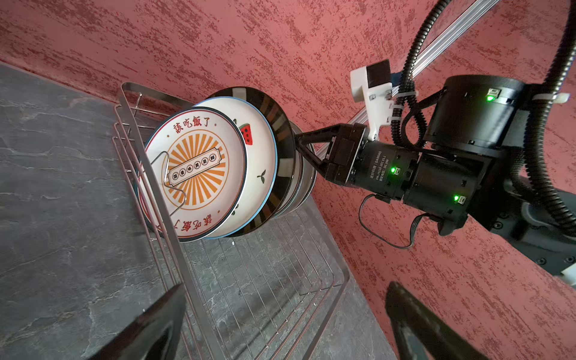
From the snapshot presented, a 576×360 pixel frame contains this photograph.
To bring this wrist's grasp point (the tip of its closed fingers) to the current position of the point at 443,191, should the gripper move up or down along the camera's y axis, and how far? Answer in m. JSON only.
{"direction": "up", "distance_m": 0.039}

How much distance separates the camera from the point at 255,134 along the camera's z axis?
30.9 centimetres

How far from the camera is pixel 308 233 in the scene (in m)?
0.628

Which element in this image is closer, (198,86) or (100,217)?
(100,217)

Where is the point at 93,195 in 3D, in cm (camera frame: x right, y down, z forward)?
(-26.1, 2.1, 27.4)

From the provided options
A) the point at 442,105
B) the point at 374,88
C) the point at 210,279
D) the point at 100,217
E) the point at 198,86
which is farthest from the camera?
the point at 198,86

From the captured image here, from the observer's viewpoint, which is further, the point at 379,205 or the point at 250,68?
the point at 379,205

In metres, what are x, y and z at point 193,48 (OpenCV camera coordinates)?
(-0.180, -0.237, 0.393)

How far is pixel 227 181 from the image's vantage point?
27.8 cm

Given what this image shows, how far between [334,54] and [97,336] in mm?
654

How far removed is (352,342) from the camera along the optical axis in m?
0.478

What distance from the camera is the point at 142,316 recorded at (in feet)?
0.241

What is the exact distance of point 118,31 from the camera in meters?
0.332

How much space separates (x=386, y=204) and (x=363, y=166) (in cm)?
57.2

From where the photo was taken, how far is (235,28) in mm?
396

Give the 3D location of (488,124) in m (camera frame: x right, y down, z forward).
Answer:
(0.173, -0.044, 0.173)

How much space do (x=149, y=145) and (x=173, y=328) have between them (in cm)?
29.5

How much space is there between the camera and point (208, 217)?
0.894ft

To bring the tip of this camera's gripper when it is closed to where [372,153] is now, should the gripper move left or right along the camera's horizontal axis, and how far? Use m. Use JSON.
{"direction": "right", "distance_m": 0.098}

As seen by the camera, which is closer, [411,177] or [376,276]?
[411,177]

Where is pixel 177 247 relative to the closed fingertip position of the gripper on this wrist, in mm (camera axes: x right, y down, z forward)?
(-107, 12, 107)

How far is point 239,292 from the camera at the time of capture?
34.5 centimetres

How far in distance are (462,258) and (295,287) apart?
0.504m

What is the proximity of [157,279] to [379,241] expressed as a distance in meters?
0.679

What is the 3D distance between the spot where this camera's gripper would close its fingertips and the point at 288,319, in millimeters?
353

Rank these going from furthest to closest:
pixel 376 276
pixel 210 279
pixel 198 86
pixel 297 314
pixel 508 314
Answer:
pixel 376 276 > pixel 508 314 > pixel 198 86 > pixel 297 314 > pixel 210 279

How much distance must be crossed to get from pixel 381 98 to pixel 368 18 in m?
0.399
